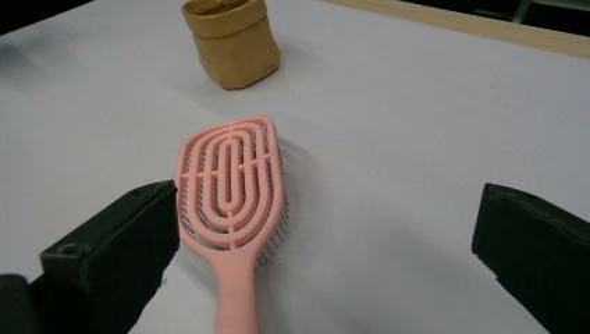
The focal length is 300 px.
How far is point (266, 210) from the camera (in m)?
0.180
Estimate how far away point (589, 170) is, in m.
0.209
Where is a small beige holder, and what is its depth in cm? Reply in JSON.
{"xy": [230, 25], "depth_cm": 26.8}
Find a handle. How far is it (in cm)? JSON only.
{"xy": [233, 295], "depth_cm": 15.6}
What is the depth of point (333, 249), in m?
0.194
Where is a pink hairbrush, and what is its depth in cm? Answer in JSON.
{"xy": [230, 196], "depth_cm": 19.6}
